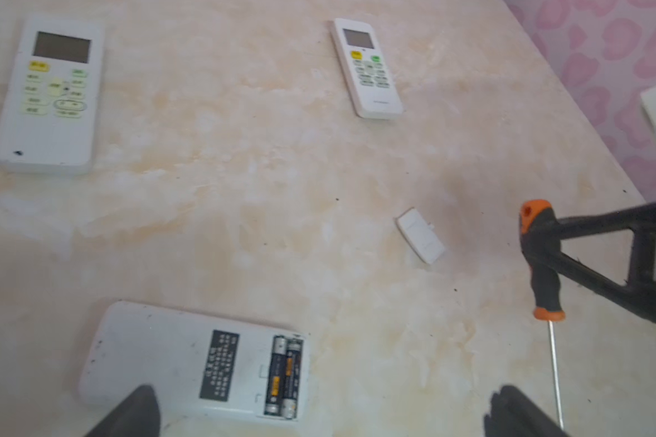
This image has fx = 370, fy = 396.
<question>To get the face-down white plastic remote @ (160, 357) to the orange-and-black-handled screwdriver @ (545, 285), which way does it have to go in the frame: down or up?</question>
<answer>up</answer>
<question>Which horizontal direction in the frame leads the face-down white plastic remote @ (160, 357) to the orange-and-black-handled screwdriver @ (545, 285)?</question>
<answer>right</answer>
